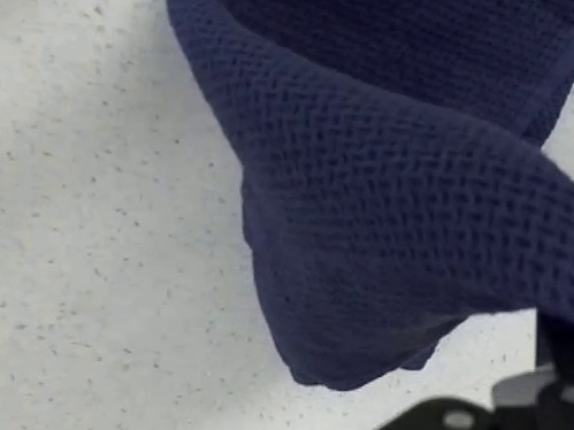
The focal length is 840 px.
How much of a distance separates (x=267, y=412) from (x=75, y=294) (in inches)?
4.46

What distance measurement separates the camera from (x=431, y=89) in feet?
1.095

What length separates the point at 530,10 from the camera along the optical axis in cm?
31.7

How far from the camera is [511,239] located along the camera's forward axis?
0.155 metres

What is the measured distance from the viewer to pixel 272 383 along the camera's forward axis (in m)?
0.421

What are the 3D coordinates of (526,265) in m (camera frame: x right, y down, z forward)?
(0.045, 0.009, 0.152)

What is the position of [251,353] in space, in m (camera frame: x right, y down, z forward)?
(-0.016, 0.067, 0.410)

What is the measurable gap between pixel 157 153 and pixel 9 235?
7.1 centimetres

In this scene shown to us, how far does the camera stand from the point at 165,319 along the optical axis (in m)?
0.396

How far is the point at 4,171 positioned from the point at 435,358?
214 mm

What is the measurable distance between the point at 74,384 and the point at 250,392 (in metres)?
0.082

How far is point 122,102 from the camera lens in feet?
1.113

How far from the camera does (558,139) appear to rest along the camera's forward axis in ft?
1.165

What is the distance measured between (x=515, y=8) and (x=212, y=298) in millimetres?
184

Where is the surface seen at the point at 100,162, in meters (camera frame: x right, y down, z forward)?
(-0.072, -0.020, 0.353)

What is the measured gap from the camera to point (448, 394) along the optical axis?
0.426m

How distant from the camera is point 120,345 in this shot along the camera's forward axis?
0.403 meters
